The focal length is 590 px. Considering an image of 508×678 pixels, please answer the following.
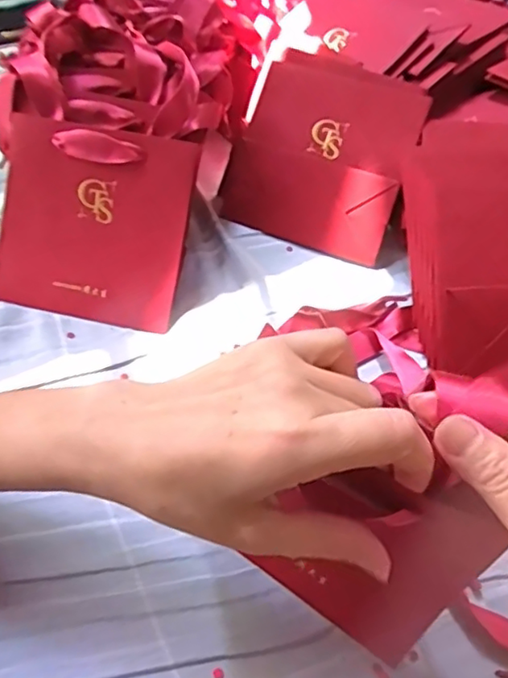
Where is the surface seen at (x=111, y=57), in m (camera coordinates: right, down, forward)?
(-0.115, -0.228, 0.471)

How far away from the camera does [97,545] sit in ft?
1.127

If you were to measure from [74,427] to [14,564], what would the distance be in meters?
0.146

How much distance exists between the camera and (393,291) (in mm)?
477

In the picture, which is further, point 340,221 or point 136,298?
point 340,221

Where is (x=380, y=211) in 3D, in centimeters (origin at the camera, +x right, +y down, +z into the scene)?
(10.1, -10.3, 48.0)

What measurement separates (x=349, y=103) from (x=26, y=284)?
299 mm

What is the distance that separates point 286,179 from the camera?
507mm

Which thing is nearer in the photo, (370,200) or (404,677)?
(404,677)

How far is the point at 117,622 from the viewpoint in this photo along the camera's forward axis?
31.9cm

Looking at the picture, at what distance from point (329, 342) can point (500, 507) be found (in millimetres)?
87

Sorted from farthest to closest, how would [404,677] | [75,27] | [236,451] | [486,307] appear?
[75,27] → [486,307] → [404,677] → [236,451]

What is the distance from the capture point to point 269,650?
0.318 metres

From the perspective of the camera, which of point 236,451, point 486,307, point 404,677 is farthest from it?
point 486,307

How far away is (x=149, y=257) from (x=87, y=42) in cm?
18.4

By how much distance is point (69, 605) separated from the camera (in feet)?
1.059

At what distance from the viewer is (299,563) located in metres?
0.329

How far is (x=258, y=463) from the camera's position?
0.674ft

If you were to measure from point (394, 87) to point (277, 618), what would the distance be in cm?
40.8

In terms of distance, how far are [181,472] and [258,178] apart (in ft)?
1.166

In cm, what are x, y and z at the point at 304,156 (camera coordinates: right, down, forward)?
(4.3, -15.4, 50.0)

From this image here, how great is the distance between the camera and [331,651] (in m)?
0.322
